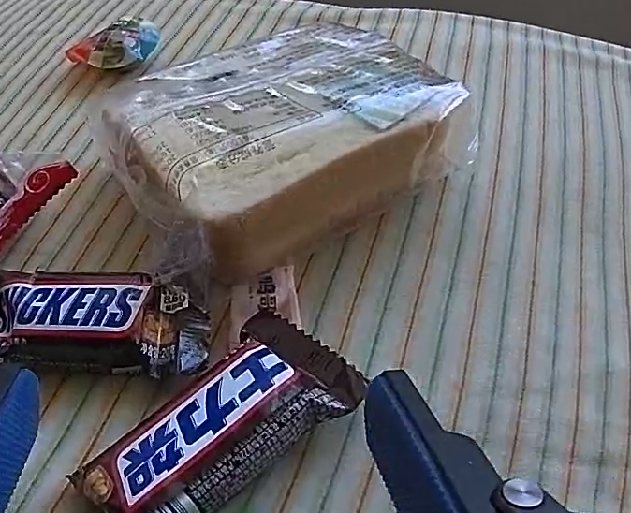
**Question:** Give me the depth of point (504,387).
[A] 8.2 cm [B] 16.2 cm
**Answer:** [B]

**Question:** How far into the scene is point (17,399), counting from the camera?
[A] 19.8 cm [B] 9.6 cm [C] 2.2 cm [D] 4.6 cm
**Answer:** [B]

**Question:** Camera distance of point (261,454)?
[A] 4.5 cm [B] 6.5 cm [C] 9.4 cm [D] 13.4 cm
**Answer:** [D]

**Question:** Guess how far point (492,457) is from the lens.
[A] 14.9 cm [B] 22.1 cm
**Answer:** [A]

